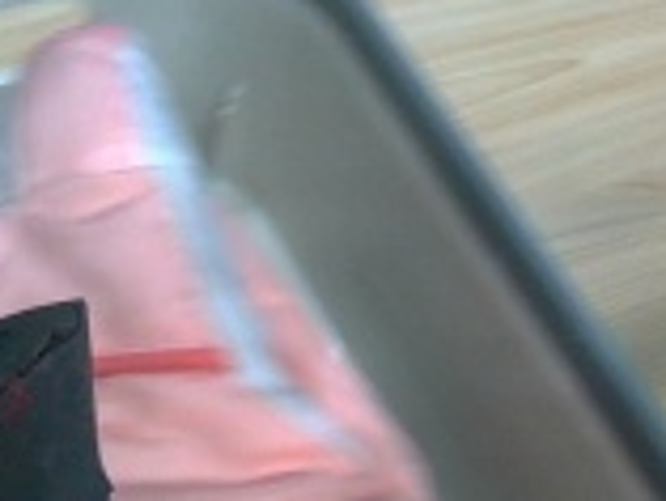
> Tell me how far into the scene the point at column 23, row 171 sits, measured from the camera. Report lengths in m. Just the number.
0.189
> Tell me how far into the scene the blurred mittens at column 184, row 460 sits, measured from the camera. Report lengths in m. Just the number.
0.143
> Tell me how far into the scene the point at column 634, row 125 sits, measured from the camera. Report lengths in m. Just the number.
0.364
